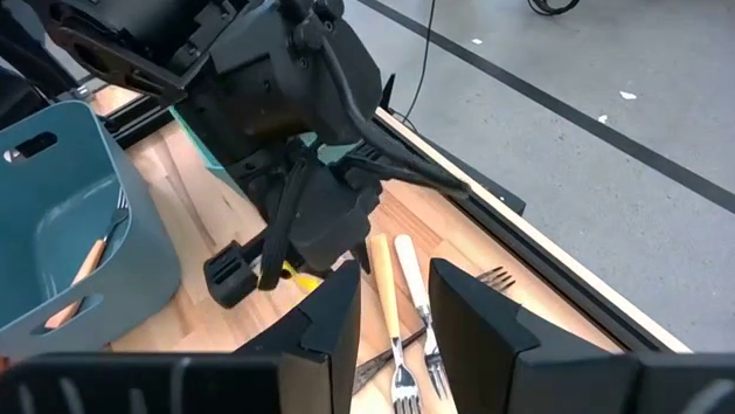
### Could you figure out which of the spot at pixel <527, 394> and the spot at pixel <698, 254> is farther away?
The spot at pixel <698, 254>.

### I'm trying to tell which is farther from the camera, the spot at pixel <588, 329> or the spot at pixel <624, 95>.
The spot at pixel <624, 95>.

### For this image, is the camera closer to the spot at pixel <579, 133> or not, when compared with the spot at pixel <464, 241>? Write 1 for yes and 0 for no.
0

